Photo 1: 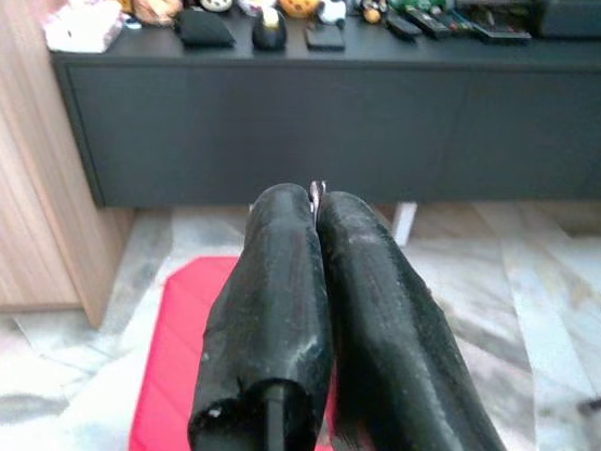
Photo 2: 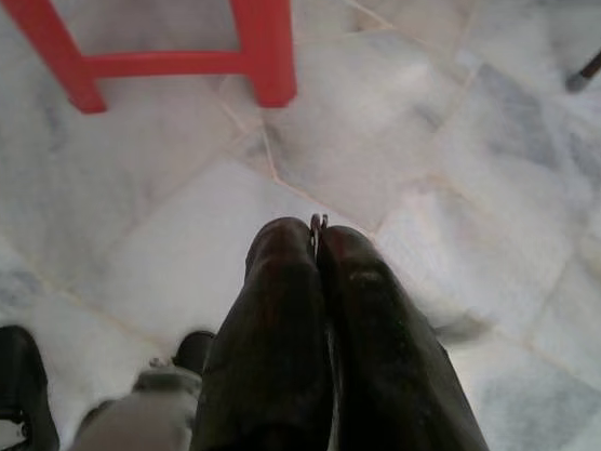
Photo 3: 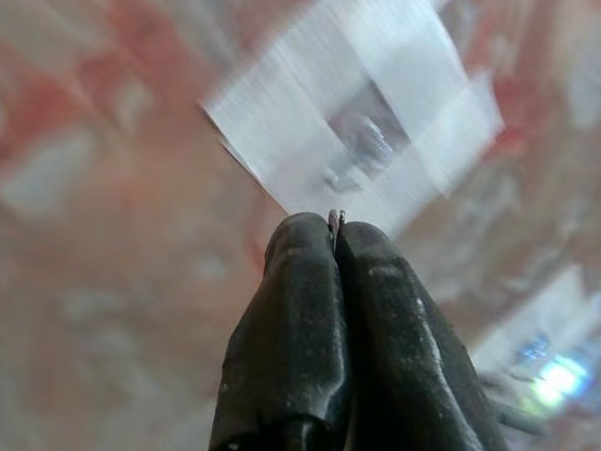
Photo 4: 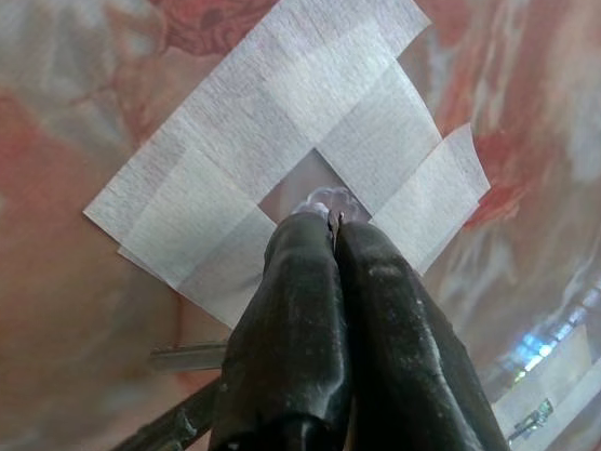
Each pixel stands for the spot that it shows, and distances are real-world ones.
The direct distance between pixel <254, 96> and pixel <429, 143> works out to 6.4 cm.
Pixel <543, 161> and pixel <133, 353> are 16.4 cm apart.
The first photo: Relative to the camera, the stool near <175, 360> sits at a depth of 43.0 cm.
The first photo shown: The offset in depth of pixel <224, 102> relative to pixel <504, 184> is -20.7 cm.
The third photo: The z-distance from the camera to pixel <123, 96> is 14.0 cm.
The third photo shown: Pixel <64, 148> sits 13.9 cm from the camera.
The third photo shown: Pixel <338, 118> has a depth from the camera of 17.6 cm.
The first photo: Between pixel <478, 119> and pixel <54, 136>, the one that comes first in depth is pixel <54, 136>.
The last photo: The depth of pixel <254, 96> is 11.3 cm.
